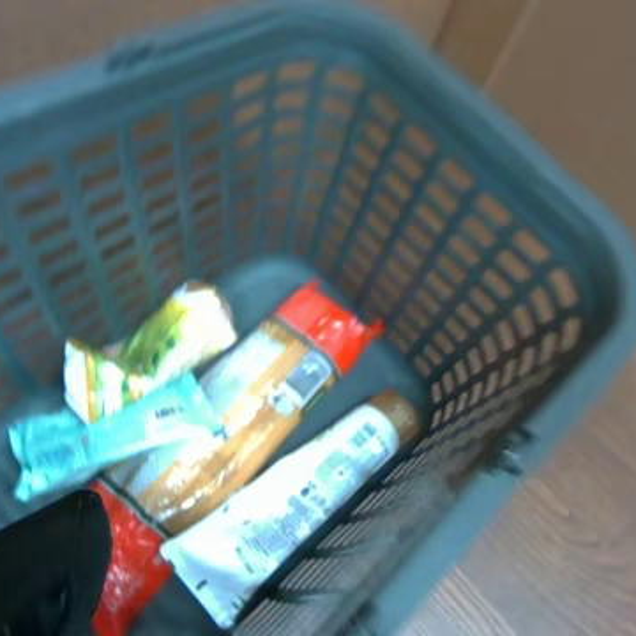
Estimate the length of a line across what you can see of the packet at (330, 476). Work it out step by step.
True size ≈ 20.6 cm
Opposite edges: (191, 590), (412, 410)
Apparent size = sqrt((412 - 191)^2 + (590 - 410)^2) = 285 px
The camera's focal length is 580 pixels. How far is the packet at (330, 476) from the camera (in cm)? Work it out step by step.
Distance = focal length * true size / apparent size = 580 * 20.6 / 285 = 41.9 cm
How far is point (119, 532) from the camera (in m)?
0.393
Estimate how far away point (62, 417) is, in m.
0.414
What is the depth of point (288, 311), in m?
0.505
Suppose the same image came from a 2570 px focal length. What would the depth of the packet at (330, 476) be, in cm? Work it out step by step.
Distance = focal length * true size / apparent size = 2570 * 20.6 / 285 = 185.8 cm
